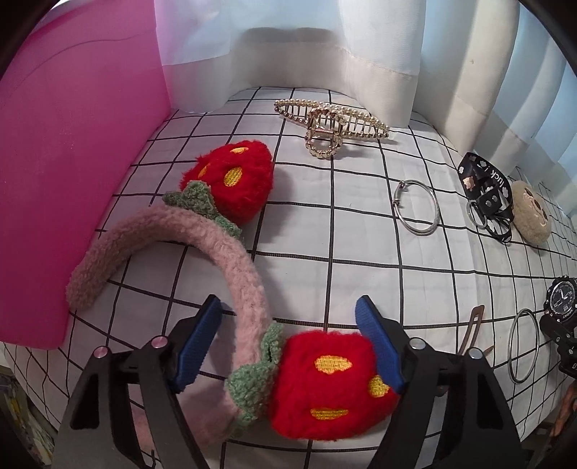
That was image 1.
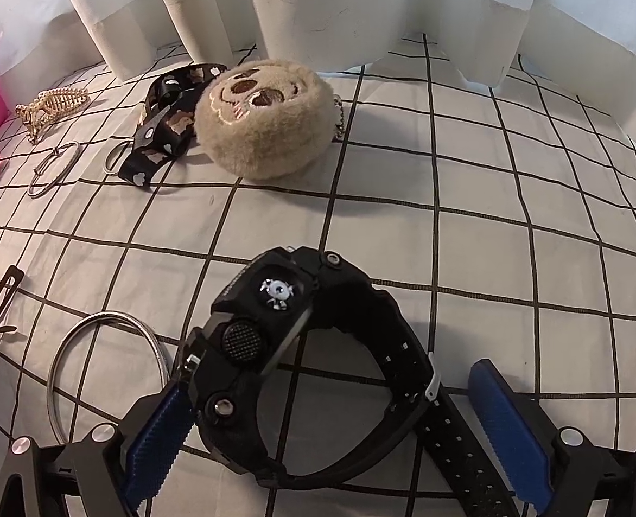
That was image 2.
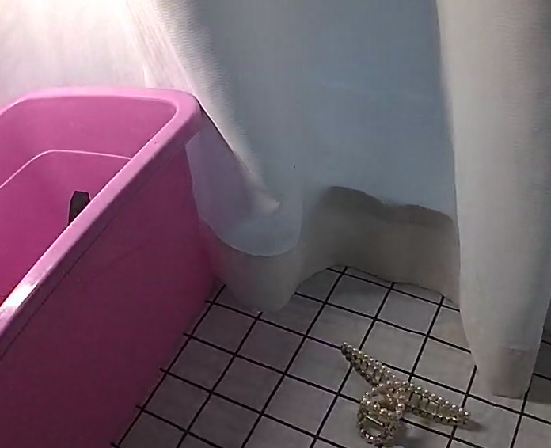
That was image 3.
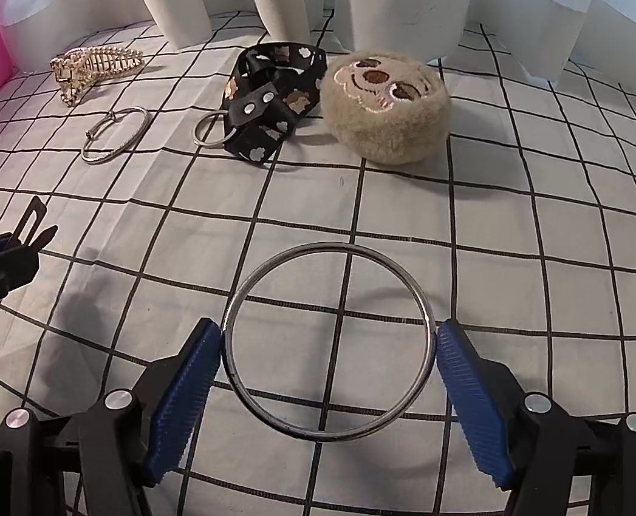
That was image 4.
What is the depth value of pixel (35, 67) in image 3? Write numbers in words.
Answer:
Forty-two centimetres.
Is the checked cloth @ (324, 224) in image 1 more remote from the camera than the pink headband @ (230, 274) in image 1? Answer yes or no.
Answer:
Yes.
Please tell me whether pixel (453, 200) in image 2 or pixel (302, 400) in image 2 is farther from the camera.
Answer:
Pixel (453, 200) in image 2.
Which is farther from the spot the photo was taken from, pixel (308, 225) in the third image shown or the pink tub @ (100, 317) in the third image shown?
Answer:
Pixel (308, 225) in the third image shown.
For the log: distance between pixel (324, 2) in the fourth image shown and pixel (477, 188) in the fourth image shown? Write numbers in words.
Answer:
Twenty-three centimetres.
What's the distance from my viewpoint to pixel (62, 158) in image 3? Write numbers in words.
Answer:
Forty-six centimetres.
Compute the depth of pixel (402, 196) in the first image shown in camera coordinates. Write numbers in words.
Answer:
Sixteen centimetres.
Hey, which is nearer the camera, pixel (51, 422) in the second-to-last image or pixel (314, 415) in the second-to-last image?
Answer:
Pixel (51, 422) in the second-to-last image.
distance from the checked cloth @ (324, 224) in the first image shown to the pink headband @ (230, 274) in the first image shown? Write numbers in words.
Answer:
Seven centimetres.
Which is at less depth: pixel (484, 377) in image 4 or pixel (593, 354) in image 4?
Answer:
Pixel (484, 377) in image 4.
